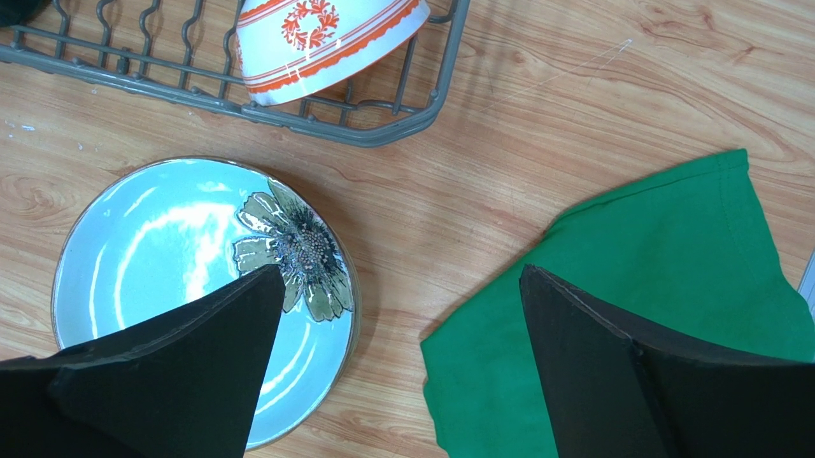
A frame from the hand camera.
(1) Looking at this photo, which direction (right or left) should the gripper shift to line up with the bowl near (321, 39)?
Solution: left
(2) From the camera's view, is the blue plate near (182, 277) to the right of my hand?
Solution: nope
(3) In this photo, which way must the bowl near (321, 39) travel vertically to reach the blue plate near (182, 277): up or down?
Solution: down
